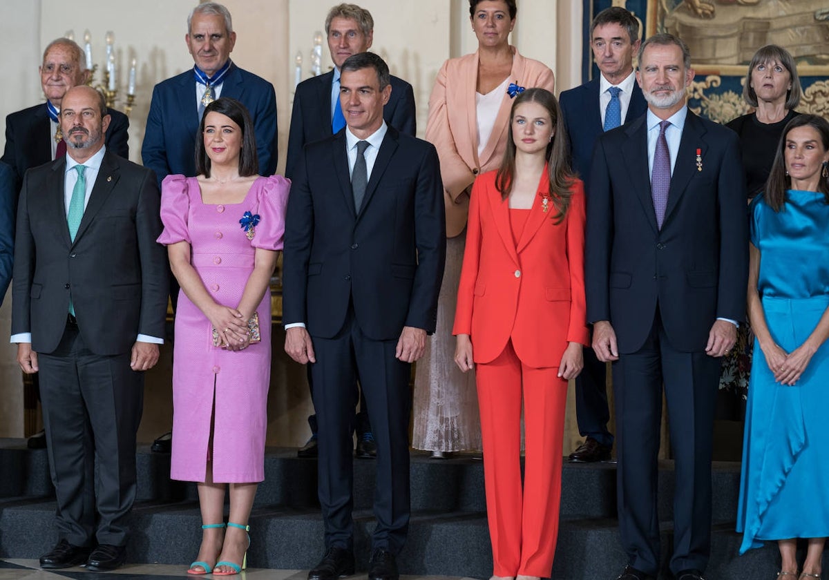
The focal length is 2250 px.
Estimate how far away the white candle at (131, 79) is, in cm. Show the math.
Endpoints: (133, 58), (130, 95)
Actual span ≈ 21.0 cm
Apparent span = √((133 − 130)² + (95 − 58)²) = 37 px
Depth = focal length × actual span ÷ apparent span = 2250 × 21.0 ÷ 37 = 1277.0 cm
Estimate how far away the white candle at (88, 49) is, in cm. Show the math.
Endpoints: (86, 29), (88, 69)
Actual span ≈ 22.7 cm
Apparent span = √((88 − 86)² + (69 − 29)²) = 40 px
Depth = focal length × actual span ÷ apparent span = 2250 × 22.7 ÷ 40 = 1276.9 cm
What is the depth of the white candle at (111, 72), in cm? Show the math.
Endpoints: (111, 54), (111, 90)
Actual span ≈ 20.4 cm
Apparent span = 90 − 54 = 36 px
Depth = focal length × actual span ÷ apparent span = 2250 × 20.4 ÷ 36 = 1275.0 cm
